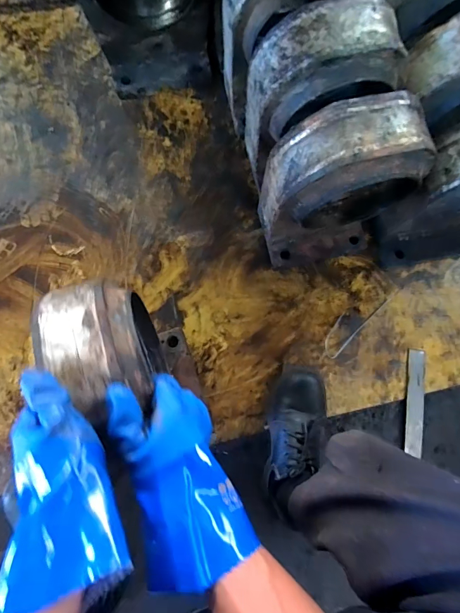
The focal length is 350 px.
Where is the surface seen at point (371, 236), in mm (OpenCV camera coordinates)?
(297, -147, 744)

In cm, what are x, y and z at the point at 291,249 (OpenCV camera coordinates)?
(12.3, -11.5, 71.1)

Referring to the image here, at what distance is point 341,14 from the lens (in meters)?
0.454

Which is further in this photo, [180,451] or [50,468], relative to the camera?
[180,451]

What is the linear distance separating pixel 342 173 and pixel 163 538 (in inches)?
17.88

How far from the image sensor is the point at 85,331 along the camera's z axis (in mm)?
374

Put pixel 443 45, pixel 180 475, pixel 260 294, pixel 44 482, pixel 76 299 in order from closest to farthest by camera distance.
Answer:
pixel 44 482 → pixel 180 475 → pixel 76 299 → pixel 443 45 → pixel 260 294

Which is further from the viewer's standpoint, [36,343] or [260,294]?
[260,294]

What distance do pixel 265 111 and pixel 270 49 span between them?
7.5 centimetres

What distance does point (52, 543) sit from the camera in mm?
272

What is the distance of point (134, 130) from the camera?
2.443 feet

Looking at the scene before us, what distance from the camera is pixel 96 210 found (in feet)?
2.356

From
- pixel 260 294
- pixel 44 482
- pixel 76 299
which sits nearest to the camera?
pixel 44 482

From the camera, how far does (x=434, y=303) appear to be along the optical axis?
2.495 ft

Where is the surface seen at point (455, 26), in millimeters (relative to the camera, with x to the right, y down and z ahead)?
(311, -385, 488)

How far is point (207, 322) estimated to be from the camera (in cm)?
70.7

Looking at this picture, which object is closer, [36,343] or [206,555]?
[206,555]

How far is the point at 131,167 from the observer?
73.7 centimetres

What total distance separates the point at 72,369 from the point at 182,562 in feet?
0.678

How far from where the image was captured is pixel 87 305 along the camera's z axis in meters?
0.386

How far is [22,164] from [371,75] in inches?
26.15

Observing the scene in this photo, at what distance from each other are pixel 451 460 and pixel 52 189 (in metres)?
0.995

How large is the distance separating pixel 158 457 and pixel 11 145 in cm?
72.2
